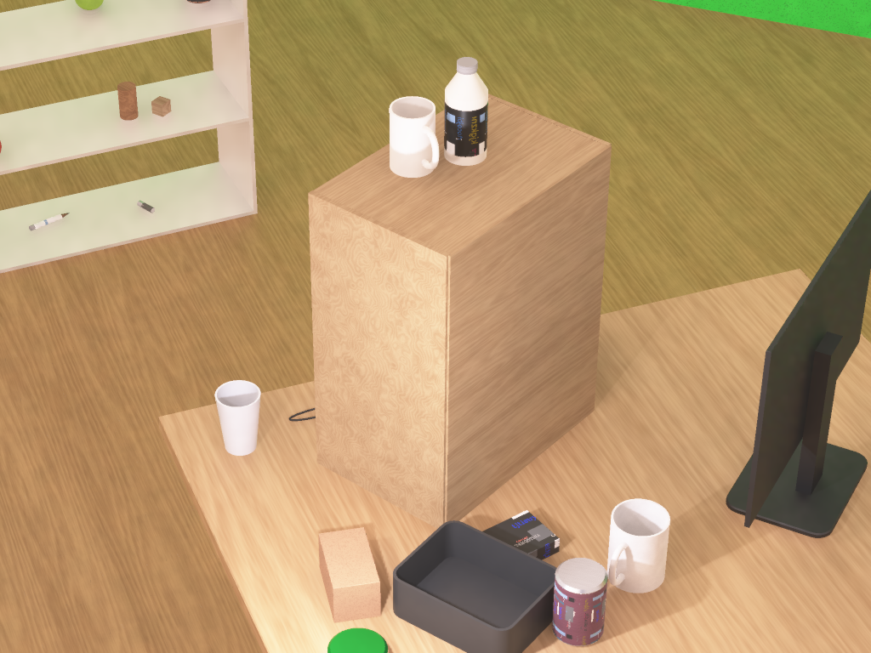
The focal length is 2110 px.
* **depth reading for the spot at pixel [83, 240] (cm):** 506
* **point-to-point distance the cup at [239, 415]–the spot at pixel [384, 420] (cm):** 26
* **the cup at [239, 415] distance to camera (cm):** 328
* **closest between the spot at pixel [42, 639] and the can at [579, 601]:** can at [579, 601]
